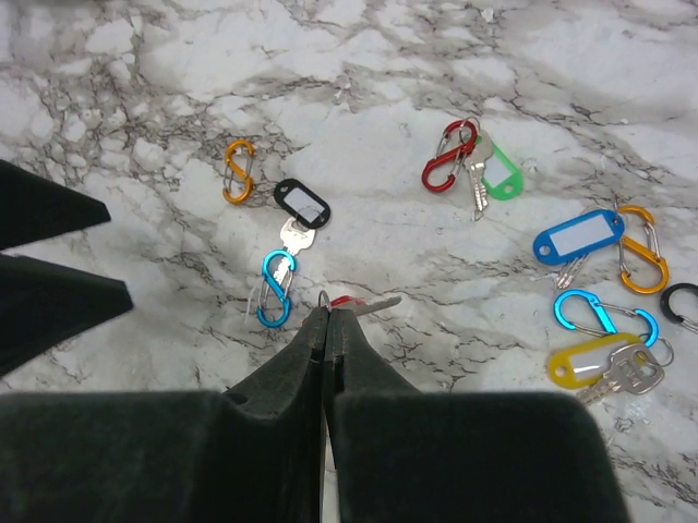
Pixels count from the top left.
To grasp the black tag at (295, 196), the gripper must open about 2.1 centimeters.
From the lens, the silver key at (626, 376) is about 21.9 centimeters away.
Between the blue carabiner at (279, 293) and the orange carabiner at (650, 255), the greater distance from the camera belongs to the blue carabiner.
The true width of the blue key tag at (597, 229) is 2.1 centimeters.
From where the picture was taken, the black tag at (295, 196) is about 30.0 centimeters away.
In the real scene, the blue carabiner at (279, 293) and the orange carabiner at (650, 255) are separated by 21.6 centimeters, point to point.
